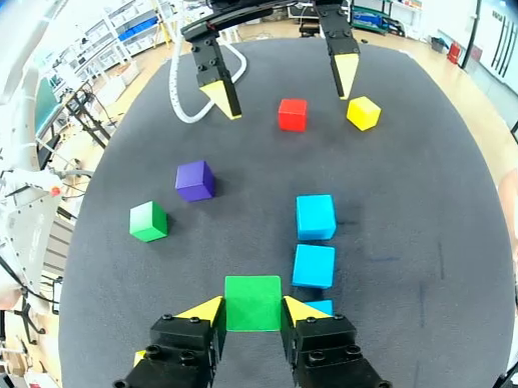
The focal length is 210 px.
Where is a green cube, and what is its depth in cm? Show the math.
Location: (252, 303)
Endpoints: (225, 303), (281, 303)
Size in the image = 281 - 225 = 56 px
True size ≈ 2.7 cm
Distance from the camera = focal length · true size / size in the image = 210 · 2.7 / 56 = 10.1 cm
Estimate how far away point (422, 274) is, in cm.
15.9
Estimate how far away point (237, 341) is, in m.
0.163
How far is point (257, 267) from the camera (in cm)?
18.6
